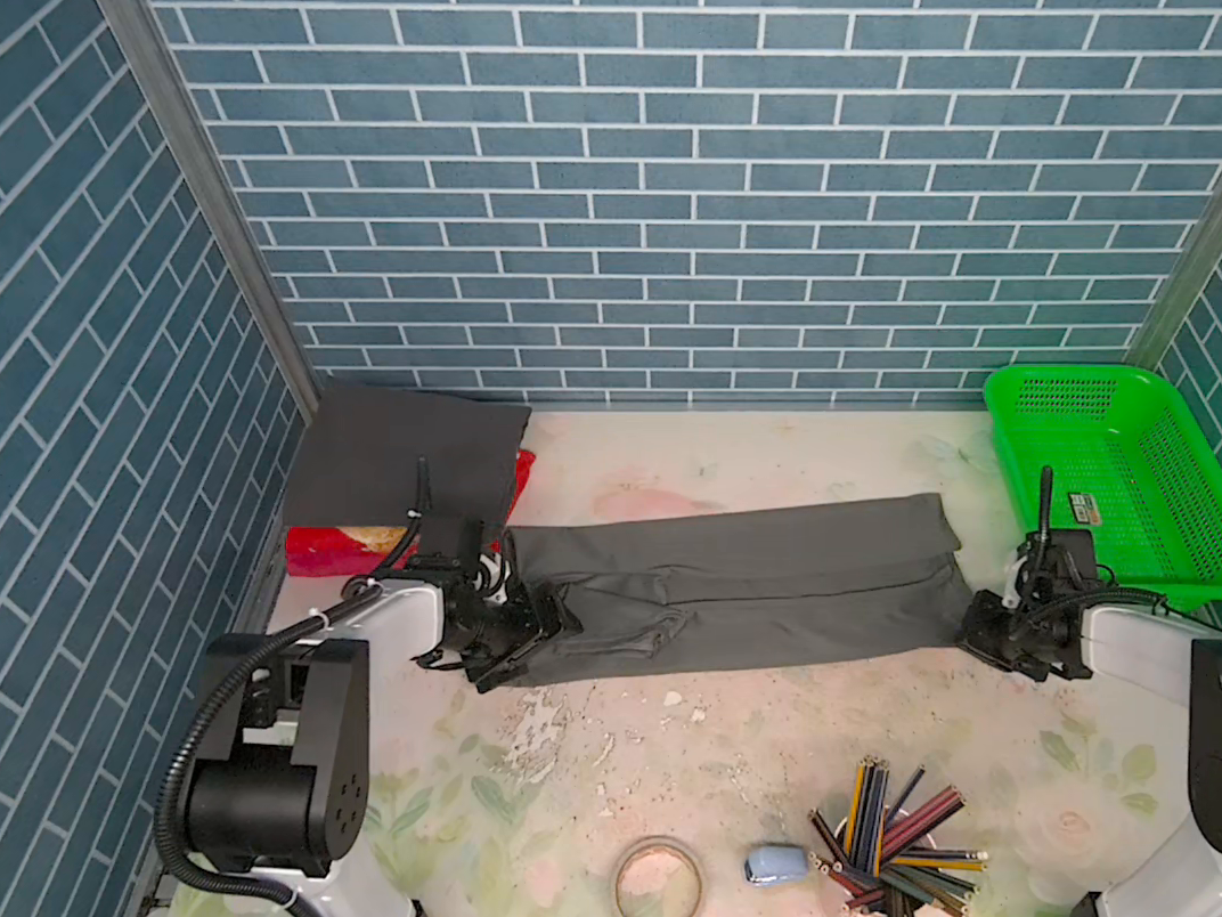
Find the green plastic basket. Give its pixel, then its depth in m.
(1129, 470), 1.164 m
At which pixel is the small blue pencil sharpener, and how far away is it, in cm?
(763, 866), 79.6 cm
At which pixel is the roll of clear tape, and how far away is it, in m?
(658, 882), 0.825 m
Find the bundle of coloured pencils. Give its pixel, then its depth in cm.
(884, 859), 75.8 cm
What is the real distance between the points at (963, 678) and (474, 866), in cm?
56.7
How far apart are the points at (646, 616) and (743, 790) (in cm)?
22.6
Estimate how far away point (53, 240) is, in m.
0.743
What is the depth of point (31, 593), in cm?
72.4
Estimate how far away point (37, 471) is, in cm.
72.9
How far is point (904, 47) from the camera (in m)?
0.877
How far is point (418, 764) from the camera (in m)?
0.898
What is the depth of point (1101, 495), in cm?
113.9
